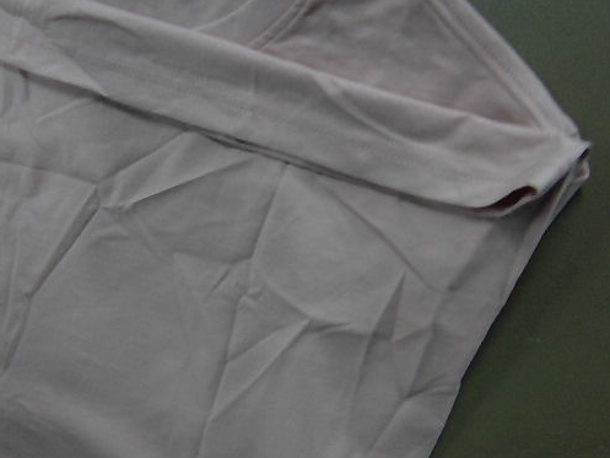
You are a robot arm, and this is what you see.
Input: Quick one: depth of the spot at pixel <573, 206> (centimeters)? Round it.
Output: 24 centimeters
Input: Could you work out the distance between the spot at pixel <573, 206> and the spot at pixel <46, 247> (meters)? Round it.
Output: 0.25 meters
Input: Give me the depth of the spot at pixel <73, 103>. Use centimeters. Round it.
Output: 28 centimeters
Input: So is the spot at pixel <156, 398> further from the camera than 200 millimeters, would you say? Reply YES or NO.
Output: YES
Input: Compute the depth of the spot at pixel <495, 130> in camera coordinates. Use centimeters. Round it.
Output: 24 centimeters
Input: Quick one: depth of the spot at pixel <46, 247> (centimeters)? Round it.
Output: 29 centimeters
